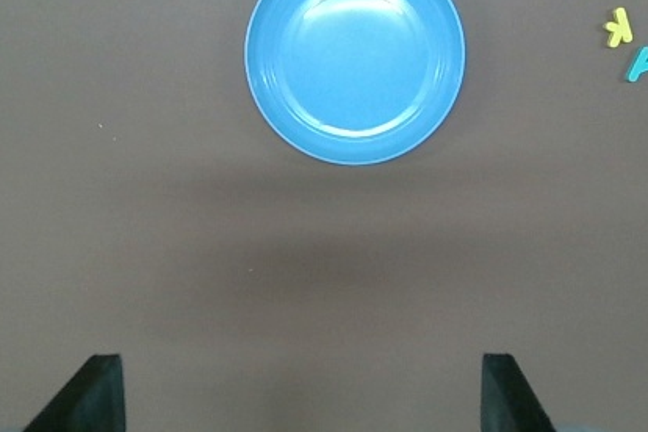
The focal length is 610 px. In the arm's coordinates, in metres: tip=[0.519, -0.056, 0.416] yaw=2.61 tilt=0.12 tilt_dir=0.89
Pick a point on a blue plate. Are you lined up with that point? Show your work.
Blue plate: at (354, 49)
Spot straight below the gripper: (339, 114)
Gap right in the image ≈ 0.015 m
Gap up in the image ≈ 0.060 m
Image right, in the arm's axes = (cos(yaw), sin(yaw)) = (cos(2.61), sin(2.61)) = (-0.862, 0.507)
Image up, in the arm's axes = (-sin(yaw), cos(yaw)) = (-0.507, -0.862)
Move = gap right × image right + gap up × image up = 0.015 × (-0.862, 0.507) + 0.060 × (-0.507, -0.862) = (-0.043, -0.044) m
Goal = tip + move = (0.519, -0.056) + (-0.043, -0.044) = (0.476, -0.100) m
Length of the move = √((-0.043)² + (-0.044)²) = 0.062 m
Lined up (within 0.02 m)? 0.062 ≥ 0.02, so no
